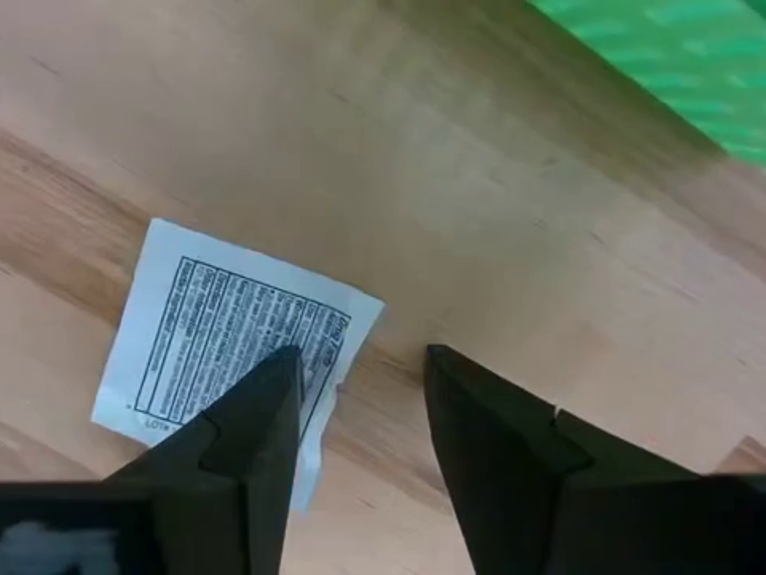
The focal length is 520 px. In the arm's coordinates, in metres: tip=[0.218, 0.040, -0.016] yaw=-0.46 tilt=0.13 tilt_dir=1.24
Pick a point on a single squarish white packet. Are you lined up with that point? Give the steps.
Single squarish white packet: pixel (222, 342)
Where the gripper would land: (373, 370)
Offset right in the picture ≈ -0.031 m
Offset up in the picture ≈ 0.007 m
Picture right, in the arm's axes = (cos(yaw), sin(yaw)) = (cos(-0.46), sin(-0.46)) = (0.896, -0.444)
Picture up, in the arm's axes = (-sin(yaw), cos(yaw)) = (0.444, 0.896)
Move = offset right × picture right + offset up × picture up = -0.031 × (0.896, -0.444) + 0.007 × (0.444, 0.896) = (-0.025, 0.020) m
Target = tip + move = (0.218, 0.040) + (-0.025, 0.020) = (0.193, 0.060) m
Length of the move = √((-0.025)² + 0.020²) = 0.032 m
Lined up (within 0.02 m)? 0.032 ≥ 0.02, so no
